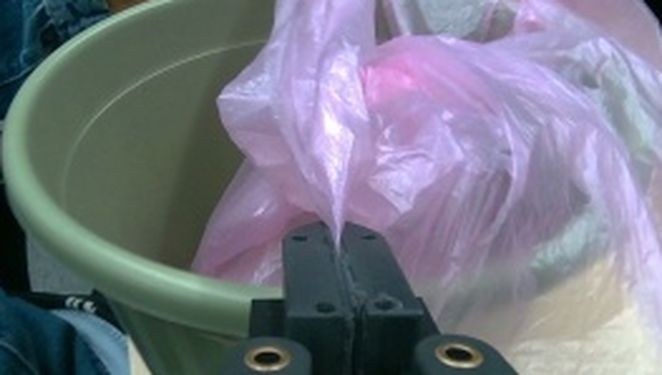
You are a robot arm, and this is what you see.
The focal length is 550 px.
[INFO] bin pixel: (117, 177)
[INFO] direct distance pixel (144, 28)–pixel (104, 310): 0.261 metres
[INFO] pixel (101, 41) depth: 0.234 metres
[INFO] bag (x, y): (484, 137)
